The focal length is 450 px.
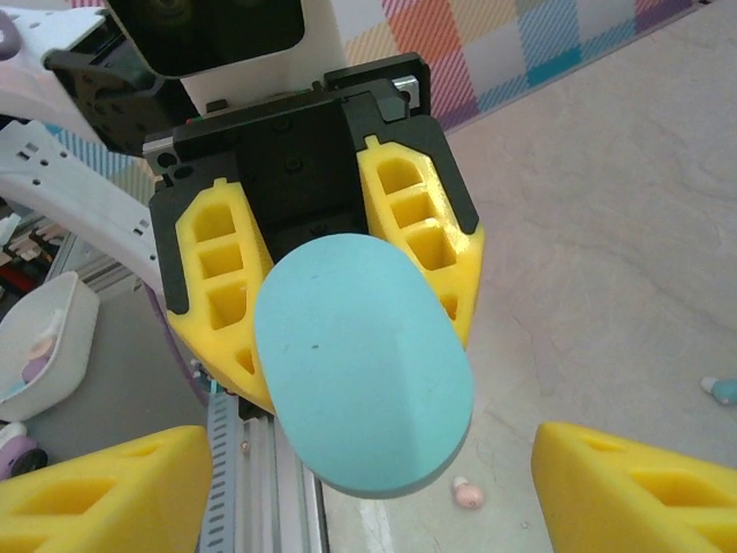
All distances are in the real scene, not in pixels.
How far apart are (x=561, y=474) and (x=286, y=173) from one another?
11.6 cm

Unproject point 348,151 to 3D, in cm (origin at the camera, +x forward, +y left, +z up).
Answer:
(14.8, 0.5, 4.1)

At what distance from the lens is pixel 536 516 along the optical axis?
0.335 metres

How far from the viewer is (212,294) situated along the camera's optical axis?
112mm

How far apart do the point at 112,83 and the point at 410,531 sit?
14.65 inches

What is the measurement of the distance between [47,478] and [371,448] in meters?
0.052

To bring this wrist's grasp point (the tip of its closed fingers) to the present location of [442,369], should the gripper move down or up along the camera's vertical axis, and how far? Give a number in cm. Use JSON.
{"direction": "up", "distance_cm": 1.8}

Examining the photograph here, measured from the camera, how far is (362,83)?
0.138m

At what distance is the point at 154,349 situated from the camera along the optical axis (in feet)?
2.142

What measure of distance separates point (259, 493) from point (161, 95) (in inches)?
14.73

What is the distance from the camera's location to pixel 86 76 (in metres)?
0.228

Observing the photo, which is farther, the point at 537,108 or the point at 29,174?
the point at 537,108

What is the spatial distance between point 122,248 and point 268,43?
1.175ft

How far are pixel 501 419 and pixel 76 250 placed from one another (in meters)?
0.958

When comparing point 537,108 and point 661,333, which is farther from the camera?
point 537,108

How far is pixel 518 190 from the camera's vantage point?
21.52 inches

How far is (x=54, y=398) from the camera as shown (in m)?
0.648

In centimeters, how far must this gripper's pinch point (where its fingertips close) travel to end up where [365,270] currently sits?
3.8

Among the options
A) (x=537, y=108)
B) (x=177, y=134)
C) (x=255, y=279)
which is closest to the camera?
(x=255, y=279)

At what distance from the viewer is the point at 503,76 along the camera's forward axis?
2.349 feet

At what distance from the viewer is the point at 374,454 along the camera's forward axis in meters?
0.081

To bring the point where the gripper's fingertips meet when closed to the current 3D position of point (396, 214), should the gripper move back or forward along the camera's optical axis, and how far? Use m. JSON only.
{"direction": "forward", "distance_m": 0.029}

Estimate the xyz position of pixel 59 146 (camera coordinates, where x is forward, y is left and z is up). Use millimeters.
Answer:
(382, 259, 112)

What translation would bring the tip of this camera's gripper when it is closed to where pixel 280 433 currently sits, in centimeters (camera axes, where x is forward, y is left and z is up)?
(38.4, 8.9, -12.9)

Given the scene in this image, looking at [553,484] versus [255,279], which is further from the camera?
[255,279]

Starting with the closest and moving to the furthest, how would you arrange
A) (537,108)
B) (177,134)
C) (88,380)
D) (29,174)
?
(177,134), (29,174), (537,108), (88,380)

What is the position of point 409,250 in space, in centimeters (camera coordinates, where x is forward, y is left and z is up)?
(11.5, -1.2, 0.7)
